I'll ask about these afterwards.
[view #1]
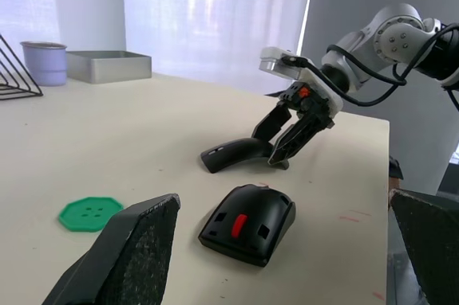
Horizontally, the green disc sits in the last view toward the left.
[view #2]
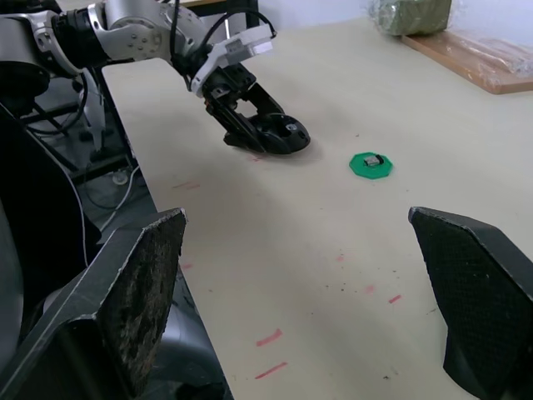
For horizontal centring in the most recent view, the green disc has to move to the left.
